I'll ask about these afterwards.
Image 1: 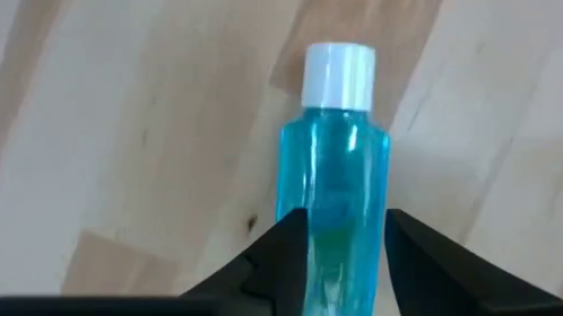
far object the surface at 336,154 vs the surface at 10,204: the surface at 10,204
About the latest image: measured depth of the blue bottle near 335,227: 111 mm
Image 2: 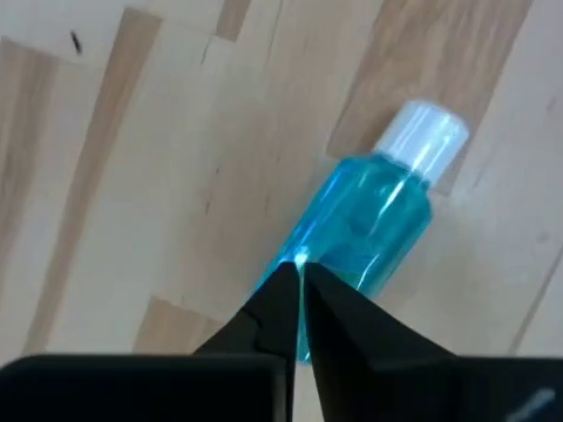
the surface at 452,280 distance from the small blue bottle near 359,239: 41 mm
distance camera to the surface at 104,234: 144 mm
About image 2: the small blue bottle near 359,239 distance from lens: 124 mm
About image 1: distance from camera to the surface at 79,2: 133 mm
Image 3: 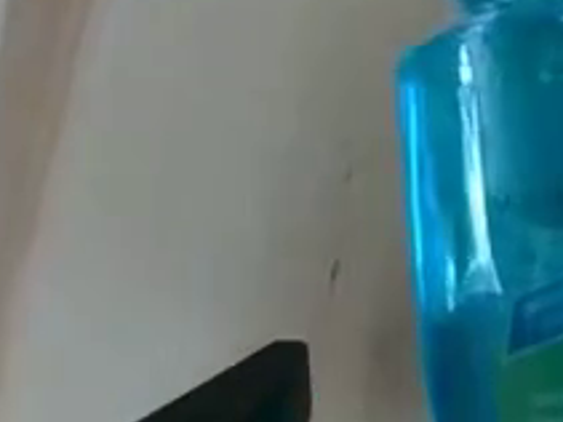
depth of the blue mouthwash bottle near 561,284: 84 mm
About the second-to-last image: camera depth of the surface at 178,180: 141 mm
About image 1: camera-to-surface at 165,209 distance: 137 mm
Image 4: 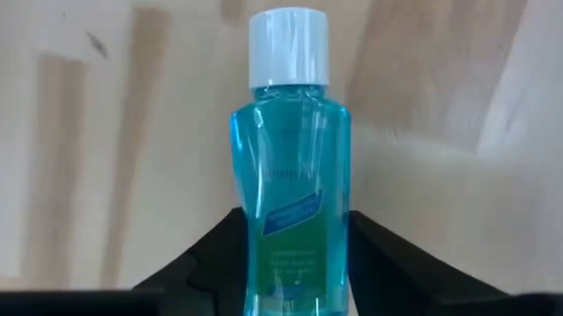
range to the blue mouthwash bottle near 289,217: 86 mm
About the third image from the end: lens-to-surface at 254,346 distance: 60 mm
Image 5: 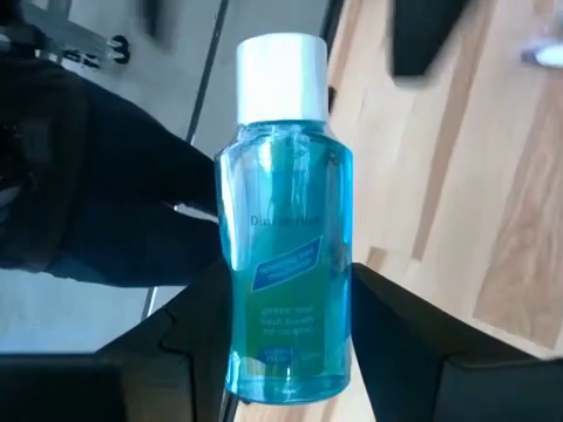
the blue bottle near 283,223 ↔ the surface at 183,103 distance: 2111 mm
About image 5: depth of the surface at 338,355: 92 mm
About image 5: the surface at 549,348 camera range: 241 mm
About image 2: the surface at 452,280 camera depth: 137 mm
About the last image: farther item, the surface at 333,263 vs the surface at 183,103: the surface at 183,103
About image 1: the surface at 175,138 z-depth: 135 mm
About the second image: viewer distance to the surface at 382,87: 133 mm
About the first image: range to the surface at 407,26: 127 mm
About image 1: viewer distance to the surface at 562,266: 132 mm
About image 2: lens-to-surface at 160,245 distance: 143 mm
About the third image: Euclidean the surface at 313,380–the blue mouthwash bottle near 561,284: 44 mm
